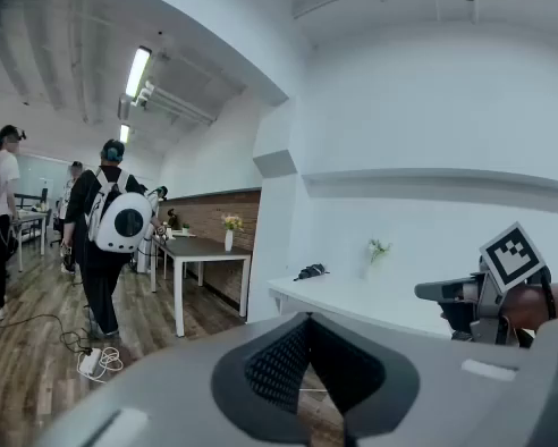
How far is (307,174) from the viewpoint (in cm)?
127.0

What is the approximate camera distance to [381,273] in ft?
3.109

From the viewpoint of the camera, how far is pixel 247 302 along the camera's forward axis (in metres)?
1.806

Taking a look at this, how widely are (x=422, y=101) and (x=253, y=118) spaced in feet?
6.145

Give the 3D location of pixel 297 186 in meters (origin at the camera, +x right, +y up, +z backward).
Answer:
(0.140, 0.286, -1.299)

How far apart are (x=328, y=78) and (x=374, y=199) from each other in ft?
3.975

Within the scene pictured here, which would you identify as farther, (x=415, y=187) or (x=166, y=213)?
(x=166, y=213)

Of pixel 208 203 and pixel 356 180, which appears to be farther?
pixel 208 203

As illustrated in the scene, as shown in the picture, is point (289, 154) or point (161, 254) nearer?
point (289, 154)

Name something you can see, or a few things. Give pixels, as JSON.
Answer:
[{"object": "white backpack", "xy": [116, 224]}]

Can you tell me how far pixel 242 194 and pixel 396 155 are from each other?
174.4 cm

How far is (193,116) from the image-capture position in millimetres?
2788

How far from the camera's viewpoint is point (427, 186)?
81.2cm

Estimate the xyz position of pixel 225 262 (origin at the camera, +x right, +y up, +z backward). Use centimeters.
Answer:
(-71.6, -51.0, -221.7)

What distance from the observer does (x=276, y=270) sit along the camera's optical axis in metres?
1.327

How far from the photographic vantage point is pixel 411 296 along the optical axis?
79.9cm

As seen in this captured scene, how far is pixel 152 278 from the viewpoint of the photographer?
202.4 centimetres

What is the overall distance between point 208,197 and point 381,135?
2633 millimetres
